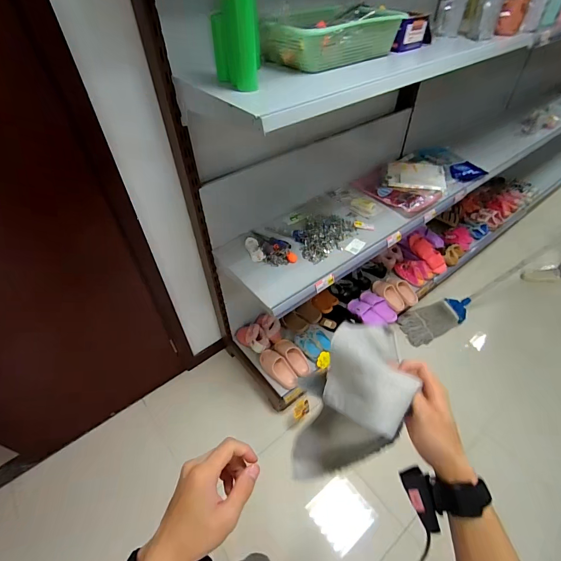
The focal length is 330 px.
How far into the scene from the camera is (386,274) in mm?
2094

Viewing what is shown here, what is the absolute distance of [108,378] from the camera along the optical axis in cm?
163.4

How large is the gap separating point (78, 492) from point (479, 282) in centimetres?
255.6

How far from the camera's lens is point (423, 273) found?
1.957 meters

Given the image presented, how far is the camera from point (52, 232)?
4.568 ft

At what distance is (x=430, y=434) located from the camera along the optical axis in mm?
398

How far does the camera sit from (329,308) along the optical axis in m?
1.796

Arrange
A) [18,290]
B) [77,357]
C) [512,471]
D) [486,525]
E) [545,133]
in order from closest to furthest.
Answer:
[486,525], [18,290], [77,357], [512,471], [545,133]

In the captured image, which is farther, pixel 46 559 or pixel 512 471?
pixel 512 471

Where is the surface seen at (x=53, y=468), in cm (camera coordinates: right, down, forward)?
(-112.6, 93.9, 162.4)

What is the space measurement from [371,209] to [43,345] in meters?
1.605

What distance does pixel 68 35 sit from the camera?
76.5cm

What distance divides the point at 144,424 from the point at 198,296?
0.766 meters

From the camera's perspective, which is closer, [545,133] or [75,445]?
[75,445]

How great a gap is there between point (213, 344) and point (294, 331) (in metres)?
0.460

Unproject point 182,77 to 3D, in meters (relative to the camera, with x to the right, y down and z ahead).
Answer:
(-0.257, -0.533, 0.879)

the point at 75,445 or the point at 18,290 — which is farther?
the point at 75,445

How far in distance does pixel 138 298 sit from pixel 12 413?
73.6 cm

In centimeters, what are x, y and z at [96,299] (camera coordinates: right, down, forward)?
(-86.9, 9.3, 156.4)

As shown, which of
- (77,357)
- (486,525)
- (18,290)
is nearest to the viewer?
(486,525)

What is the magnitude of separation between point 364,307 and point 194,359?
0.970m

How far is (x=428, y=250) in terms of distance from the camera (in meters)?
2.020

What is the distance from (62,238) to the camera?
56.22 inches
